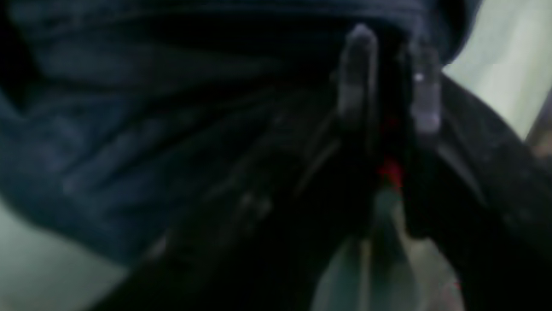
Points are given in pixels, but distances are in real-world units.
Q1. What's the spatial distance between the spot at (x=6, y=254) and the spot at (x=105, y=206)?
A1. I get 35 millimeters.

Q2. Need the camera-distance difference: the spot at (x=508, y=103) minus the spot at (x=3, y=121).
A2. It's 48 millimeters farther away.

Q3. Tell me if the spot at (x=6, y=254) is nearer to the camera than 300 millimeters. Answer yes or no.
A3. yes

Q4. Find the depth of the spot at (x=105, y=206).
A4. I'd estimate 114 millimeters.

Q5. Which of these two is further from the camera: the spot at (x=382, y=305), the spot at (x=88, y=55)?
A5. That would be the spot at (x=382, y=305).

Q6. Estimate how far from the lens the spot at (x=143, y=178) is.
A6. It's about 115 millimeters away.

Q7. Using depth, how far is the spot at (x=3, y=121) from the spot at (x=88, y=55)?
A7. Around 21 millimeters.

